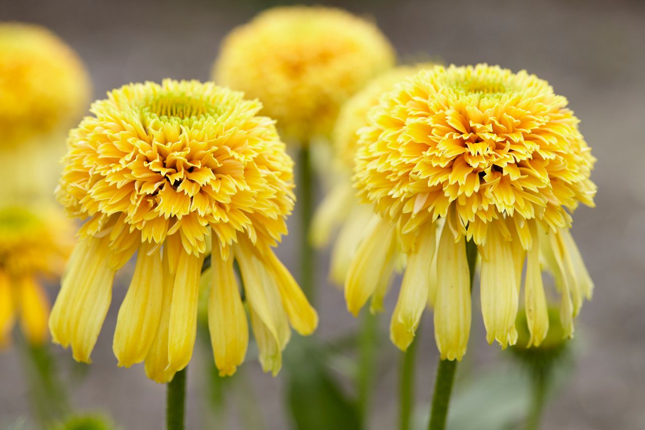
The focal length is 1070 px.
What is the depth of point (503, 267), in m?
0.28
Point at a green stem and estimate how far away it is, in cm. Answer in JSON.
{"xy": [306, 222], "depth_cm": 47.0}
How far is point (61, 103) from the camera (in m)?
0.54
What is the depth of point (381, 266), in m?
0.29
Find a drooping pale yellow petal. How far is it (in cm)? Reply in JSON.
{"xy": [452, 296], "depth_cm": 27.7}
